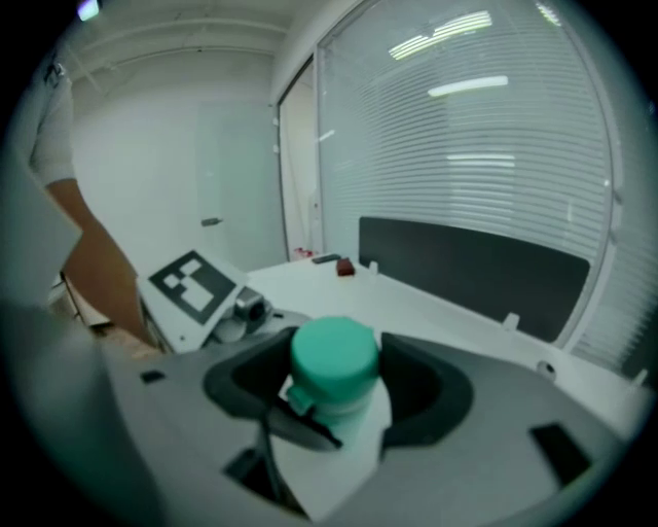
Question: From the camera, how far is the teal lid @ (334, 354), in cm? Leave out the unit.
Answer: 8

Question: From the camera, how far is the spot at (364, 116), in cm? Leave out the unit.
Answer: 56

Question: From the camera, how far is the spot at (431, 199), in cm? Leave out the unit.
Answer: 45

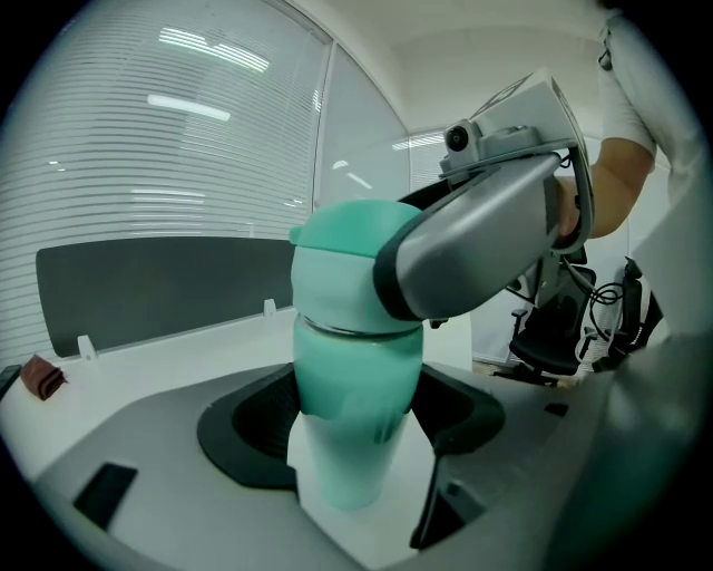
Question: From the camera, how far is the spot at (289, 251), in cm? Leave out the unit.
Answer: 57

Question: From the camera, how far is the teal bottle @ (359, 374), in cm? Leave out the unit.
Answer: 6

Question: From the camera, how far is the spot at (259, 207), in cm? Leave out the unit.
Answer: 48

